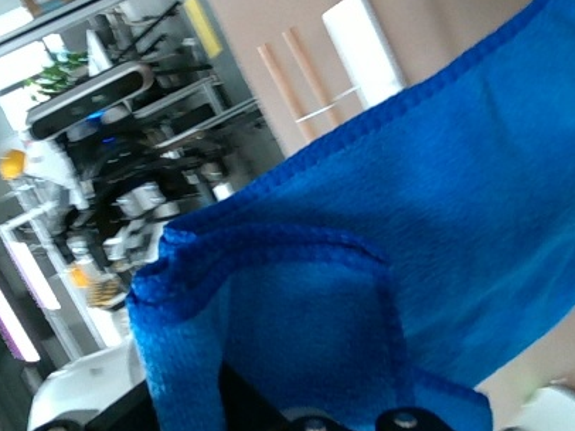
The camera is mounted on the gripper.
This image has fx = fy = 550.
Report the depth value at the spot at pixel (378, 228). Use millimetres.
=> ~162 mm
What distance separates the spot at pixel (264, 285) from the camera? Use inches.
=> ~5.6 in
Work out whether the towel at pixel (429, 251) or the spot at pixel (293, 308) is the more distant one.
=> the towel at pixel (429, 251)
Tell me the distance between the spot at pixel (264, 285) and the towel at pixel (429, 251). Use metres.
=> ~0.056 m
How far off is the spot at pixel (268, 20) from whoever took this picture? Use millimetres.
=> ~1031 mm
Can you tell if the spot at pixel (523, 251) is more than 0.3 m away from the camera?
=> no
